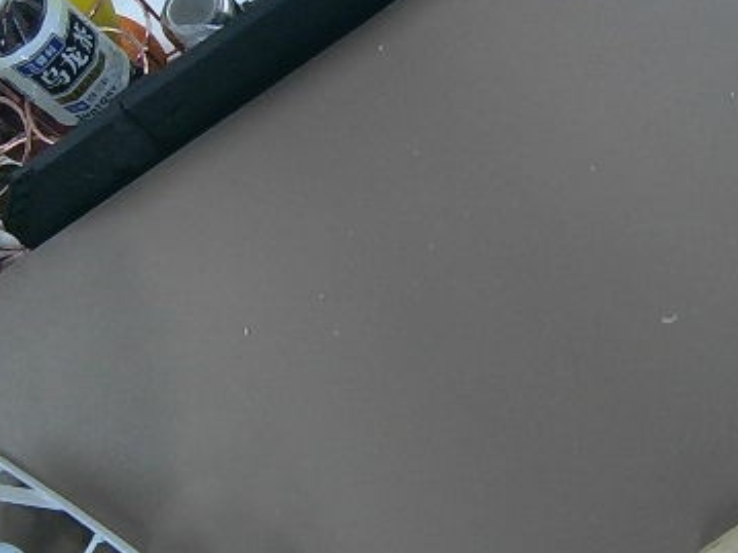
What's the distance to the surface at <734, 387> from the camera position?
Its depth is about 17.9 inches.
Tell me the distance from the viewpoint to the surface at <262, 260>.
I'd estimate 22.0 inches.
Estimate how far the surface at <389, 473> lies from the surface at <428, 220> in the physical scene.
Straight line: 5.5 inches.
